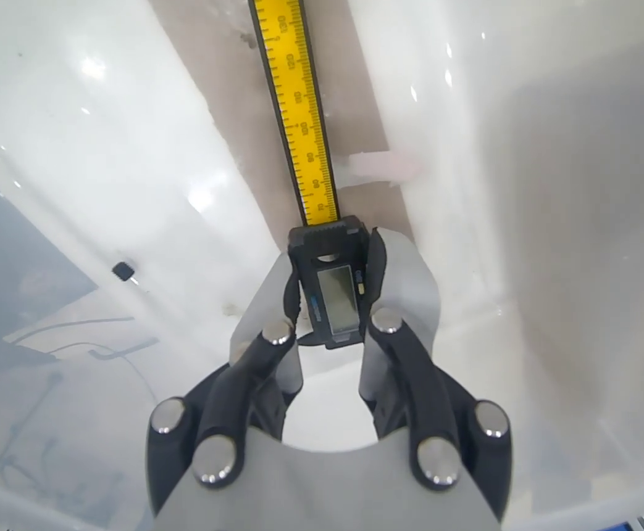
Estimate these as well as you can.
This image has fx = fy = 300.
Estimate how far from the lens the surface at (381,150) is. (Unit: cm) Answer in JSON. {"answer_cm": 11.1}
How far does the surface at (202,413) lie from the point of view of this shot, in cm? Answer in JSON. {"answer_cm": 7.3}
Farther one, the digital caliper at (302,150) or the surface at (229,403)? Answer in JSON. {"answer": "digital caliper at (302,150)"}
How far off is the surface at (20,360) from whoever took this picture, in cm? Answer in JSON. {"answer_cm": 18.2}
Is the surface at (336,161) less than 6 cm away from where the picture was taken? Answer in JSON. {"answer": false}
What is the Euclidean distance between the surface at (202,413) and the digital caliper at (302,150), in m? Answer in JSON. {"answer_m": 0.082}
